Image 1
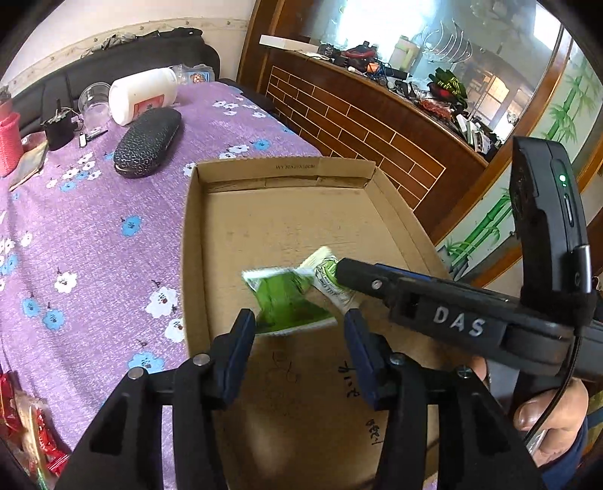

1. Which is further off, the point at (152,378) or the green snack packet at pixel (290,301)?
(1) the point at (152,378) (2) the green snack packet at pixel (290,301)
(2) the green snack packet at pixel (290,301)
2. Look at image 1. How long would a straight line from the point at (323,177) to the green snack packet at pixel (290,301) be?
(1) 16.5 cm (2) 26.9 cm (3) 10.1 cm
(1) 16.5 cm
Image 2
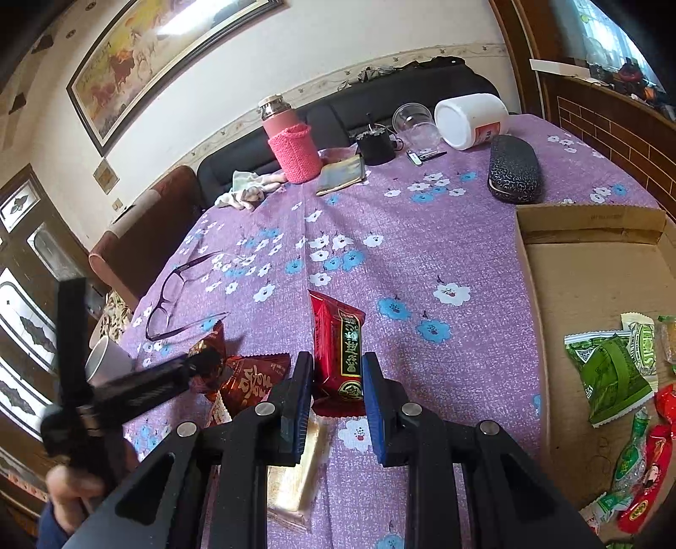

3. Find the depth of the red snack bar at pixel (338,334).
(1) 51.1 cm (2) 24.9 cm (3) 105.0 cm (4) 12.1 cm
(4) 12.1 cm
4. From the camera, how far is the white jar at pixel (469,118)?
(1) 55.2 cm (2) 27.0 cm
(2) 27.0 cm
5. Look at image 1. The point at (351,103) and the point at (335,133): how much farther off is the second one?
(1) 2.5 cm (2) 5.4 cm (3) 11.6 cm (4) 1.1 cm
(3) 11.6 cm
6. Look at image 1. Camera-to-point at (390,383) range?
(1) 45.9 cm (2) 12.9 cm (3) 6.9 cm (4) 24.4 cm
(3) 6.9 cm
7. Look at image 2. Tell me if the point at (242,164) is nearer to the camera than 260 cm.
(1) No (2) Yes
(2) Yes
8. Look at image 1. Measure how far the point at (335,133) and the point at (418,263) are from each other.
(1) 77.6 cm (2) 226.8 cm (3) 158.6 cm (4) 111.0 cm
(1) 77.6 cm
